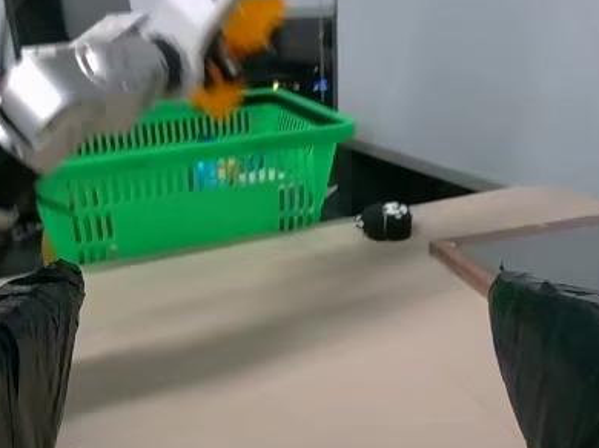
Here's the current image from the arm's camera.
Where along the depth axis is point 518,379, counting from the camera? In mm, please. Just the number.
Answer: 94
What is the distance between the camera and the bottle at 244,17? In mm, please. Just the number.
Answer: 459
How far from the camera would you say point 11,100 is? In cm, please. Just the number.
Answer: 37.4
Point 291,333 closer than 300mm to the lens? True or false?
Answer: False
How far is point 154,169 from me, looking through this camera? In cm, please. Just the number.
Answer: 66.8
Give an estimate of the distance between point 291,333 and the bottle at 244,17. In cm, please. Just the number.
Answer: 25.6
